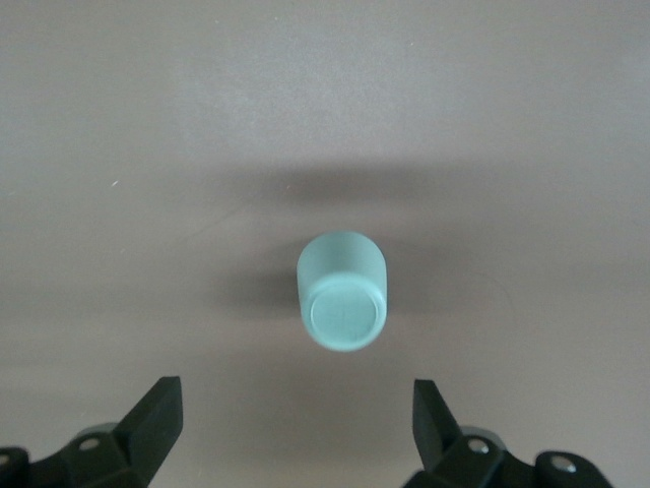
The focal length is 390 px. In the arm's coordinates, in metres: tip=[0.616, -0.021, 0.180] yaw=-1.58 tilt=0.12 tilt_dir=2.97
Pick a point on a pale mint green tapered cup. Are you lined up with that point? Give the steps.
Pale mint green tapered cup: pixel (341, 264)
Where the gripper would land: (312, 304)
Error right in the image ≈ 0.020 m
Error up in the image ≈ 0.021 m
Image right, in the arm's axes = (cos(yaw), sin(yaw)) = (cos(-1.58), sin(-1.58)) = (-0.009, -1.000)
Image up, in the arm's axes = (-sin(yaw), cos(yaw)) = (1.000, -0.009)
Move = error right × image right + error up × image up = 0.020 × (-0.009, -1.000) + 0.021 × (1.000, -0.009) = (0.021, -0.020) m
New position = tip + move = (0.616, -0.021) + (0.021, -0.020) = (0.637, -0.041) m
Distance to move = √(0.021² + (-0.020)²) = 0.029 m
Lined up (within 0.02 m)? 0.029 ≥ 0.02, so no
